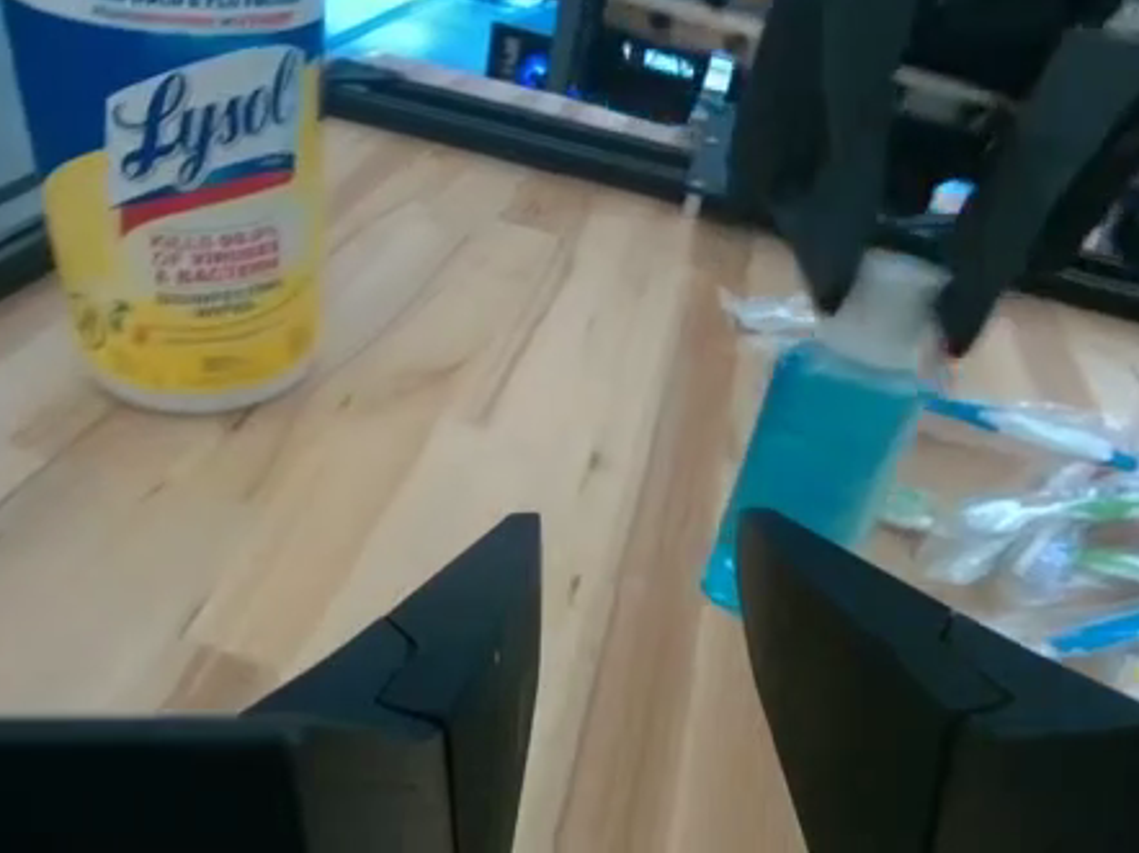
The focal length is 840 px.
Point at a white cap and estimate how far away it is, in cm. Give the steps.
Pixel: (880, 328)
Edge pixels: (861, 363), (913, 259)
Size in the image = sqrt((913 - 861)^2 + (363 - 259)^2) = 116 px
True size ≈ 2.4 cm
Depth = focal length * true size / size in the image = 840 * 2.4 / 116 = 17.4 cm
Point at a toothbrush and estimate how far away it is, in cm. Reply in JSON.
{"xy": [998, 418], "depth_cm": 41.8}
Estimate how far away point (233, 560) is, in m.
0.306
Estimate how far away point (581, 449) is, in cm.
38.9
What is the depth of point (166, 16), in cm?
26.6
